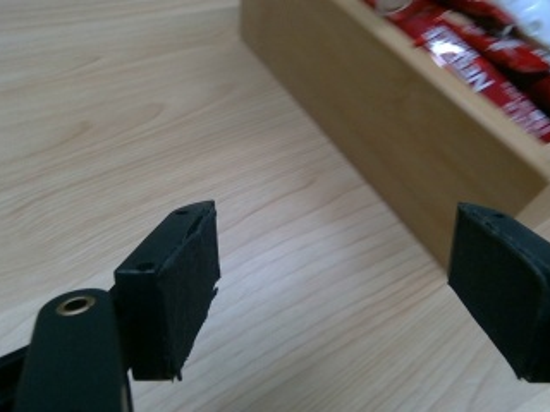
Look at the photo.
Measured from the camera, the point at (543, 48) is 16.9 cm away.
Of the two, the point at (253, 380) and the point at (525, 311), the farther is the point at (253, 380).
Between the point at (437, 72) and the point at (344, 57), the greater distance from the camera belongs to the point at (344, 57).
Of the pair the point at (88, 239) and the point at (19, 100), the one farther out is the point at (19, 100).
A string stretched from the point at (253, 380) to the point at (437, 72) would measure 14.1 cm.
